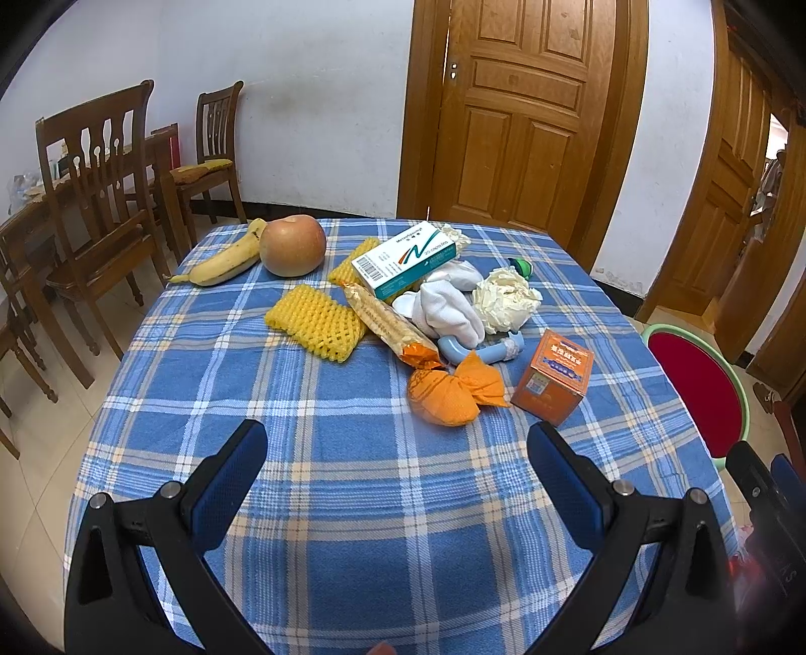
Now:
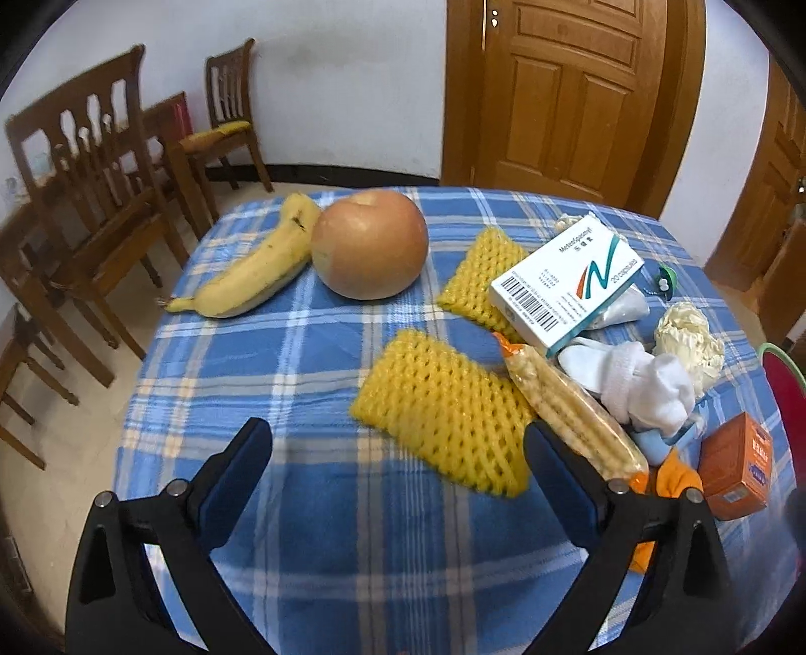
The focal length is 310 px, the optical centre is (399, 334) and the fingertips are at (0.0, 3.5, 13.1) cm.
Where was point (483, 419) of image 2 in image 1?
[330, 323]
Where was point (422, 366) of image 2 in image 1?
[303, 299]
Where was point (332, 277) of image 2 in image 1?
[268, 262]
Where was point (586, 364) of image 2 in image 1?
[406, 302]
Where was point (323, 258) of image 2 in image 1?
[264, 250]
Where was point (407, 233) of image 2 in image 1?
[309, 236]
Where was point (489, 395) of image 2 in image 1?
[338, 314]
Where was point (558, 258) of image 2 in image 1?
[394, 245]
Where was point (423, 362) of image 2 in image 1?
[304, 297]
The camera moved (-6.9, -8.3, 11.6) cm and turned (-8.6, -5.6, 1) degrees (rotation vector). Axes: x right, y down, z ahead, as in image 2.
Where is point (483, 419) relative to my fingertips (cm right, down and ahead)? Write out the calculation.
Match in image 1: (330, 323)
Lens distortion: small
With the camera's turn undone = (330, 323) rotated by (8.6, 5.6, -1) degrees = (360, 277)
Parallax in y = 277 - 419 = -142 px
Pixels from centre = 277 - 334 = -57 px
Depth = (focal length * move down - pixels from centre * move ahead) / parallax = (310 * (-8.3) - (-57) * 11.6) / (-142) = (-2573 - (-661.2)) / (-142) = -1911.8 / (-142) = 13.5 cm
Right of the camera ≈ 3.9 cm
Down from the camera ≈ 3.9 cm
Offset = (right, down, depth) - fingertips = (3.9, 3.9, 13.5) - (0.0, 3.5, 13.1) = (3.9, 0.4, 0.4) cm
Would the fingertips close on that exact spot? maybe
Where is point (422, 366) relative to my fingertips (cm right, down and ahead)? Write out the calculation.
Match in image 1: (303, 299)
Lens distortion: small
With the camera's turn undone = (303, 299) rotated by (8.6, 5.6, -1) degrees = (332, 254)
Parallax in y = 254 - 366 = -112 px
Pixels from centre = 254 - 334 = -80 px
Depth = (focal length * move down - pixels from centre * move ahead) / parallax = (310 * (-8.3) - (-80) * 11.6) / (-112) = (-2573 - (-928)) / (-112) = -1645 / (-112) = 14.7 cm
Right of the camera = (x - centre x) * depth / focal length = (422 - 399) * 14.7 / 310 = 1.1 cm
Down from the camera = (y - centre y) * depth / focal length = (366 - 334) * 14.7 / 310 = 1.5 cm
Offset = (right, down, depth) - fingertips = (1.1, 1.5, 14.7) - (0.0, 3.5, 13.1) = (1.1, -2.0, 1.6) cm
Would the fingertips close on that exact spot? no
